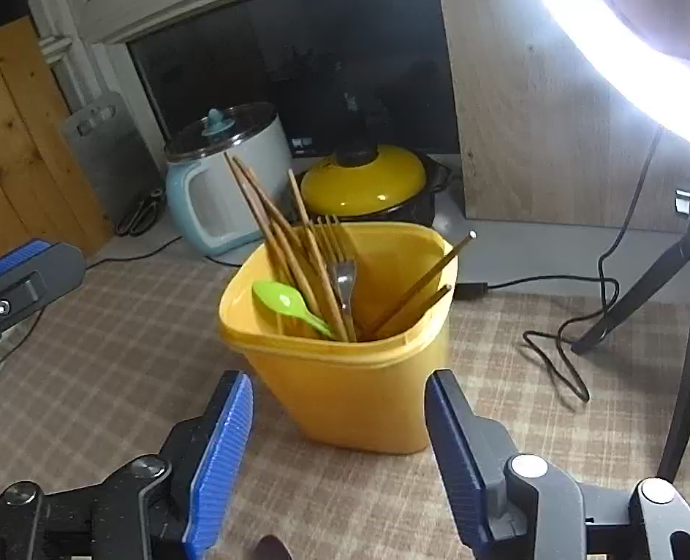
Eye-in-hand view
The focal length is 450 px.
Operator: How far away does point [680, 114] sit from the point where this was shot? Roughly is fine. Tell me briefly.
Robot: The estimated depth of point [680, 114] from the camera is 171 mm.
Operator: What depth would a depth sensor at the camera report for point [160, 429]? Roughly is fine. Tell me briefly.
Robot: From the viewpoint of this photo, point [160, 429] is 394 mm away.
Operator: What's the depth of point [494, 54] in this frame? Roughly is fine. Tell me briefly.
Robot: In camera coordinates, point [494, 54] has a depth of 413 mm.
